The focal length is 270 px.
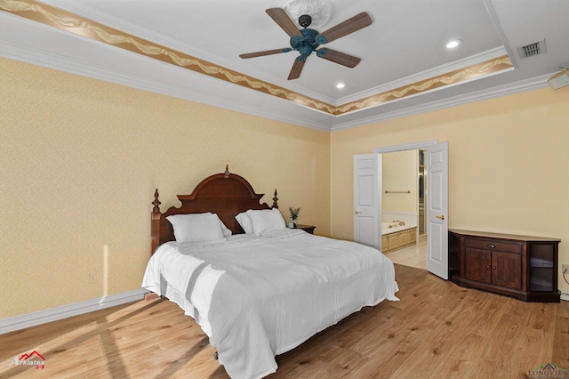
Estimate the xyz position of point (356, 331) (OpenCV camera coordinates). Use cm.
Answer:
(70, 136, 260)

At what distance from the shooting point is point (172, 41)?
309 cm

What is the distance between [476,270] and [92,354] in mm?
4483

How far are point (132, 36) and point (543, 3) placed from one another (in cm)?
377

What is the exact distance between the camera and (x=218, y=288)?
201cm

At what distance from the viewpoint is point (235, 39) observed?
3.07 meters

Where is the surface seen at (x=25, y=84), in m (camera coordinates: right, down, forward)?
(-2.63, -1.07, 2.74)

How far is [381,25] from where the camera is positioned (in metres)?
2.80

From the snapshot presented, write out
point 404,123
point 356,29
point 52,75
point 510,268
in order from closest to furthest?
point 356,29, point 52,75, point 510,268, point 404,123

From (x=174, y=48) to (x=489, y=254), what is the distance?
15.6 ft

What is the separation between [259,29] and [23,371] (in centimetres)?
358

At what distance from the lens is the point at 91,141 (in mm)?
3092

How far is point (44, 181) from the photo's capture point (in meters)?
2.81

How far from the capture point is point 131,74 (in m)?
3.33

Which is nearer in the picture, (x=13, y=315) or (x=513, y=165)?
(x=13, y=315)

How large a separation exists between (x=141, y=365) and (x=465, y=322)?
119 inches

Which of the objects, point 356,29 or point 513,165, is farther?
point 513,165

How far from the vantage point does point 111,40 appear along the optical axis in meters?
2.73

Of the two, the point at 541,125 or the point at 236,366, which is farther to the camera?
the point at 541,125

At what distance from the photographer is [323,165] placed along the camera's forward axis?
19.2ft

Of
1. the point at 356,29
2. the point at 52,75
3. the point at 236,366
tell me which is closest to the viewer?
the point at 236,366

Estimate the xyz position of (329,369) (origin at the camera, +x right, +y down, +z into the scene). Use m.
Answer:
(0.34, 1.36, 2.04)

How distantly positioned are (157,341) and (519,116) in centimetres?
509
